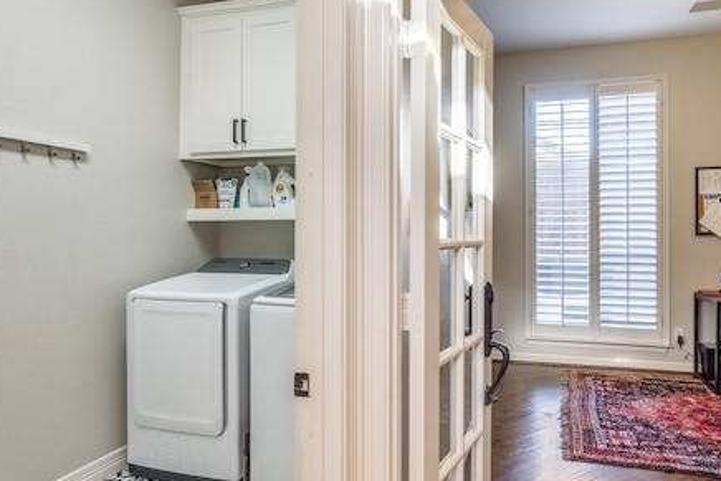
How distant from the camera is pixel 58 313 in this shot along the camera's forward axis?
8.23ft

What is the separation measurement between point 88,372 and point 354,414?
1.97 metres

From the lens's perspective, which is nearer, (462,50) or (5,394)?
(462,50)

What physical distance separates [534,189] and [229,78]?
9.32 feet

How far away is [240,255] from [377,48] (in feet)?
7.78

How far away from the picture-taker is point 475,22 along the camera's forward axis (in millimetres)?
1629

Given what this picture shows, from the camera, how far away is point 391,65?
1.17 m

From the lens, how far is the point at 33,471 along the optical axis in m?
2.40

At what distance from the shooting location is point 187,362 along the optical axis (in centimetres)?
253

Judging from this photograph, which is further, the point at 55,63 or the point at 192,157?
the point at 192,157

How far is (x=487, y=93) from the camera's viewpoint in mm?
1761

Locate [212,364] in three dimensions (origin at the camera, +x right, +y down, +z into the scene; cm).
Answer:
(-67, 57, 247)

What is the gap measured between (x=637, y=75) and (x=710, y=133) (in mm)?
784

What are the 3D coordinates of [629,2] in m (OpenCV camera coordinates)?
(1.90, -1.69, 3.31)

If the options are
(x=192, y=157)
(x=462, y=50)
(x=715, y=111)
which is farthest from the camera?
(x=715, y=111)

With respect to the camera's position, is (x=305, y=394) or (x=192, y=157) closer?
(x=305, y=394)

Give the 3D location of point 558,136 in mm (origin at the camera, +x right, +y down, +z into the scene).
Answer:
(1809, -951, 4378)

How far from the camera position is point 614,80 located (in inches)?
164

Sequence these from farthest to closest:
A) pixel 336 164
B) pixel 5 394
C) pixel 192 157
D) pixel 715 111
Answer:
pixel 715 111 > pixel 192 157 > pixel 5 394 > pixel 336 164

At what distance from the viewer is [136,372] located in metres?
2.65

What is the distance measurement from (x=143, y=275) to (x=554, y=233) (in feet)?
10.9

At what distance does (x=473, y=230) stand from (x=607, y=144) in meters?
3.22

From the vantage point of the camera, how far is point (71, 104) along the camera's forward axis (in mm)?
2542
